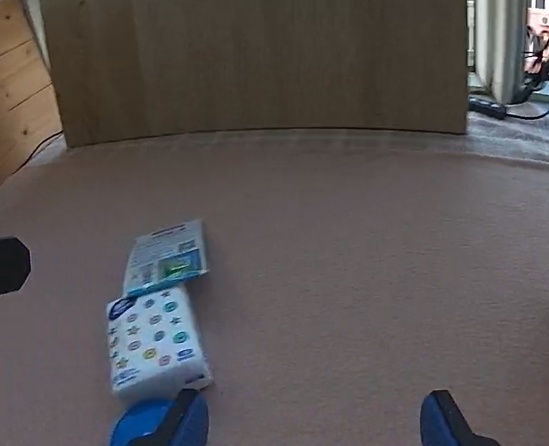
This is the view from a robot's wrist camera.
Query: How much farther than the spot at pixel (358,383) is the spot at pixel (363,272) from the camera in cm?
Result: 6.5 centimetres
Query: How much farther than the spot at pixel (96,443) is the spot at pixel (27,163) from the camera in cm?
Result: 40.3 centimetres
Query: How much farther than the spot at pixel (364,384) is the spot at pixel (276,286) from the camera in cm?
Result: 7.0 centimetres
Query: How far from the camera would you say the spot at pixel (111,340) is in cm?
Result: 22.9 centimetres
Query: Can you estimate how far the spot at pixel (111,340) is from the spot at pixel (276,286) in cm?
Result: 11.1 centimetres
Query: need distance the spot at pixel (364,384) to the spot at pixel (96,443)
In cm, please.
Result: 15.4 centimetres
Query: If you stretched a string from the spot at pixel (358,383) straight to the spot at pixel (27,163), how long would it be in cm?
Result: 62.6 centimetres
